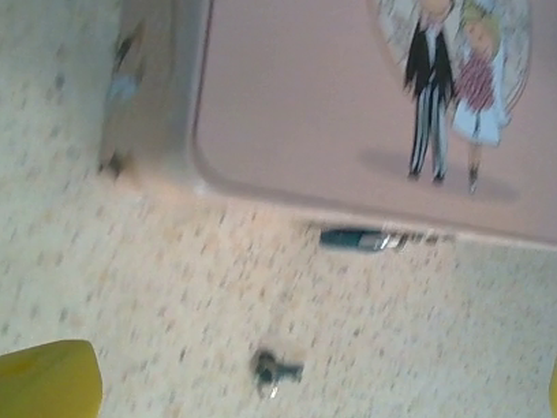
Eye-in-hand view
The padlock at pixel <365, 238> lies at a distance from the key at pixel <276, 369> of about 3.1 inches.
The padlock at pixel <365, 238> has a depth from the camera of 9.7 inches.
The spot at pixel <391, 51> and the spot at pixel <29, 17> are 5.4 inches apart.
